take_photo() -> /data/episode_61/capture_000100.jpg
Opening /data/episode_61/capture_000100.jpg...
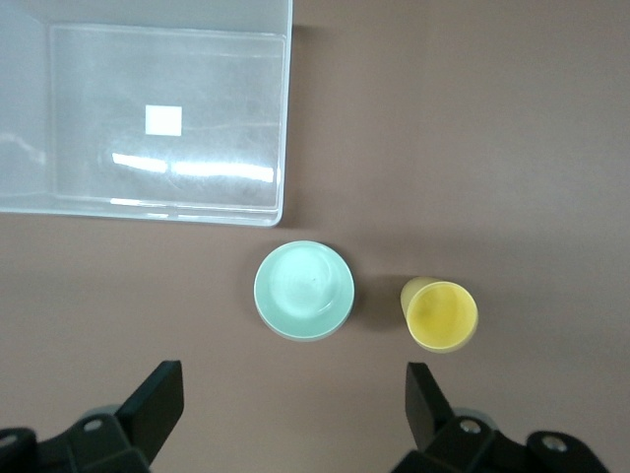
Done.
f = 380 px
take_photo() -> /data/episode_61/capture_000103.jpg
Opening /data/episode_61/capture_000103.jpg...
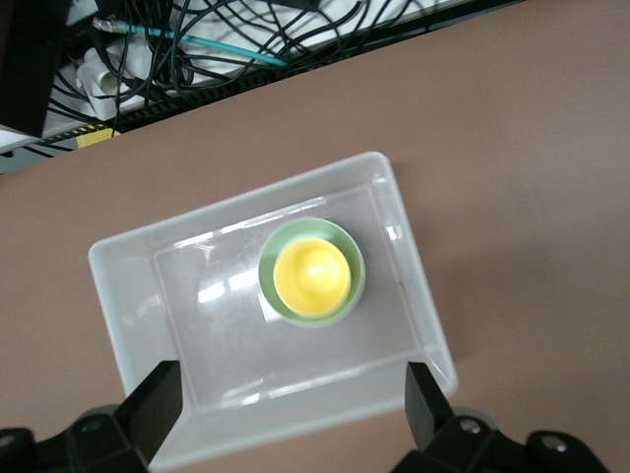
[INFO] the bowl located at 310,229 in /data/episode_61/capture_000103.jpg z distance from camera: 17.4 in.
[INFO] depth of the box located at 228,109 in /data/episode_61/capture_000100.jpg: 18.6 in.
